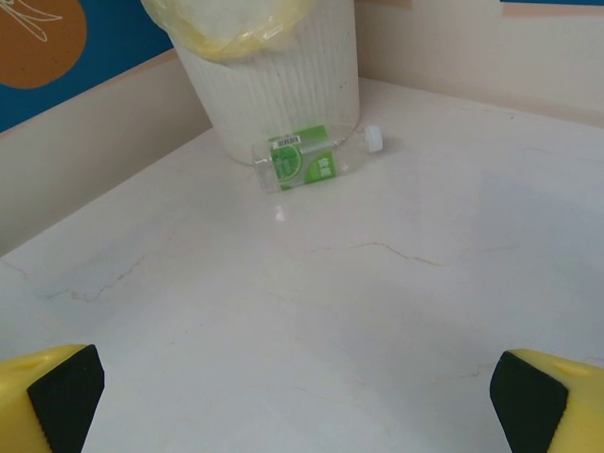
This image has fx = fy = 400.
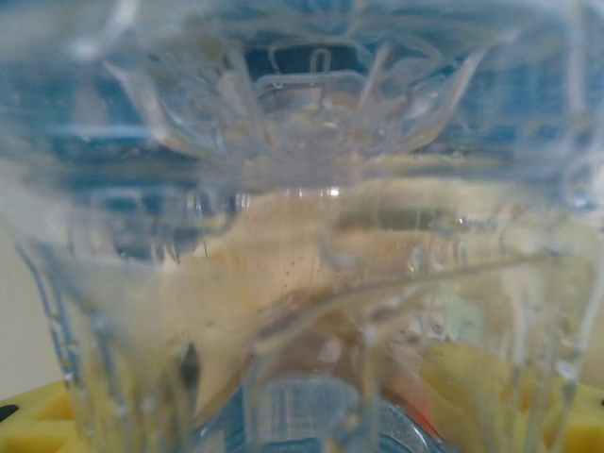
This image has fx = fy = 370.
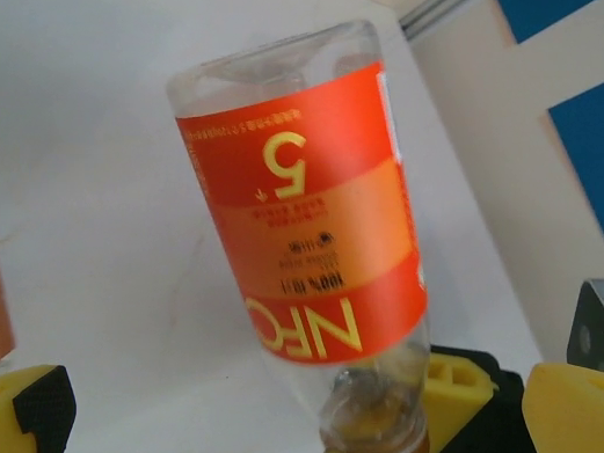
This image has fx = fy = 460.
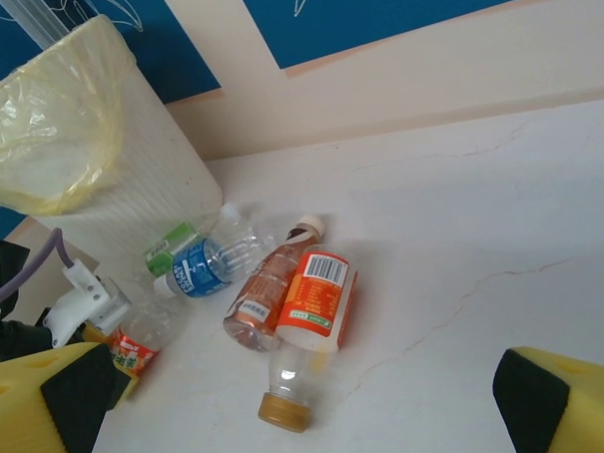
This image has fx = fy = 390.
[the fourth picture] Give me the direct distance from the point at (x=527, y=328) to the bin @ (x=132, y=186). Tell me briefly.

approx 44.9 cm

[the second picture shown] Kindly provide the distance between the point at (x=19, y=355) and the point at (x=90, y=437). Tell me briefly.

Estimated: 19.2 cm.

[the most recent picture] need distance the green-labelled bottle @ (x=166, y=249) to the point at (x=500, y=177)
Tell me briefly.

Looks like 40.4 cm.

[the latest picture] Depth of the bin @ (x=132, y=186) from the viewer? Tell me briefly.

Around 49.0 cm.

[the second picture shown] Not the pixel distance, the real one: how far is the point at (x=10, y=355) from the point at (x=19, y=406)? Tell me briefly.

roughly 17.1 cm

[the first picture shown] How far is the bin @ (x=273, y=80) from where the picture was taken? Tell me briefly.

About 46.0 cm.

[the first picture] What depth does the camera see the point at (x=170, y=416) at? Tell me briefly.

Approximately 32.7 cm.

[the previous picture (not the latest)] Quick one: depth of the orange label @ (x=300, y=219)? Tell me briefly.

Maybe 11.4 cm.

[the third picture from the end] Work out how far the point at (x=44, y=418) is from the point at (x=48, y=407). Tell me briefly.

It's about 0.4 cm.

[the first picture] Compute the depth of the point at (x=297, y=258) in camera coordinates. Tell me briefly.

Close to 42.5 cm.

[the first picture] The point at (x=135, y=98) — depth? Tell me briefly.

I'd say 64.1 cm.

